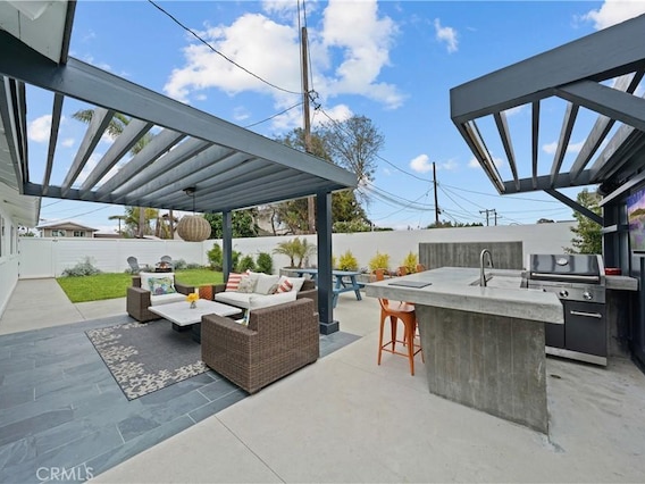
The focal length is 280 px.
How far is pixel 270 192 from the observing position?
538cm

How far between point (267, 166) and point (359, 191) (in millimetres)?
11909

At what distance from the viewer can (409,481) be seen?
1.75 metres

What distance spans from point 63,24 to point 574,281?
16.6 feet

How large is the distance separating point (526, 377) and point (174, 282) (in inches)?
258

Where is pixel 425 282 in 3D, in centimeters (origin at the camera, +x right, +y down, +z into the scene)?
(107, 42, 290)

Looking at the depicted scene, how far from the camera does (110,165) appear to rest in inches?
133

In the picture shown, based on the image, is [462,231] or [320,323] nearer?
[320,323]

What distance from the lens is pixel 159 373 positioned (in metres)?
3.27

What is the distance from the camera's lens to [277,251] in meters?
11.8

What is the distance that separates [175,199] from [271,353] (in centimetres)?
448

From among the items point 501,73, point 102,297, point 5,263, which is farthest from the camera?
point 102,297

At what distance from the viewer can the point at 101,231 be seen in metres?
31.3

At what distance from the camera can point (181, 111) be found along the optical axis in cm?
236

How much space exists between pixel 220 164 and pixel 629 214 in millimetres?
5311

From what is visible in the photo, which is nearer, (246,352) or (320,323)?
(246,352)

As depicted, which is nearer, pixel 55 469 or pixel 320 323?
pixel 55 469

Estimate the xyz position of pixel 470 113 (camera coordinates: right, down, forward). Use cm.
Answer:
(105, -91, 197)

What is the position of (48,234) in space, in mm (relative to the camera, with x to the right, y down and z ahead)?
(-22897, -610, 23440)

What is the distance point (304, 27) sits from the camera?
950 cm

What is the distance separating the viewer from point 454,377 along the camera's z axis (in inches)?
104

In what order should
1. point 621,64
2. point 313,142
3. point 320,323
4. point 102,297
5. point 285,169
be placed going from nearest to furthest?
point 621,64 → point 285,169 → point 320,323 → point 102,297 → point 313,142

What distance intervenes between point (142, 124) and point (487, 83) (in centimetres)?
274
